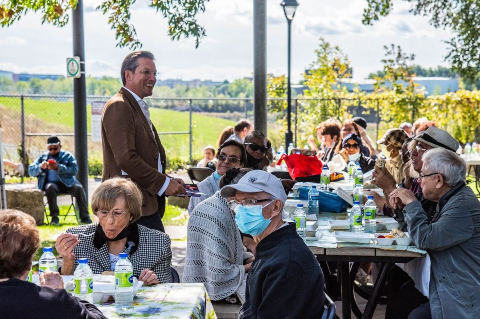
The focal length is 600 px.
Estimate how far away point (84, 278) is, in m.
3.070
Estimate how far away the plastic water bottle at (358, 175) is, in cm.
667.8
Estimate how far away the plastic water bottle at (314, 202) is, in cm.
549.2
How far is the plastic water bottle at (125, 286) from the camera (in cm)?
296.3
